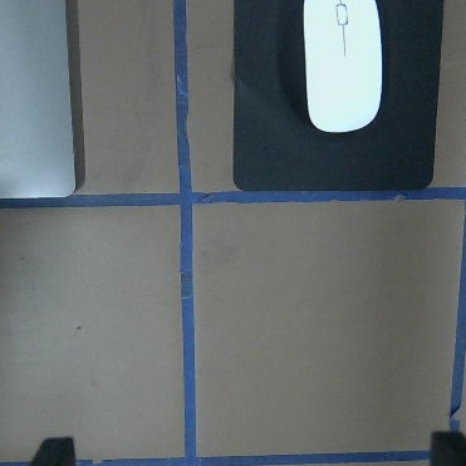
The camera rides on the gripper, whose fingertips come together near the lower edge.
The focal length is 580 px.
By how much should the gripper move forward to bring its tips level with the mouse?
Roughly 30.0 cm.
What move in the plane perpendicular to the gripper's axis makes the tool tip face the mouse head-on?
Shift it 8.9 cm to the right and 19.4 cm up.
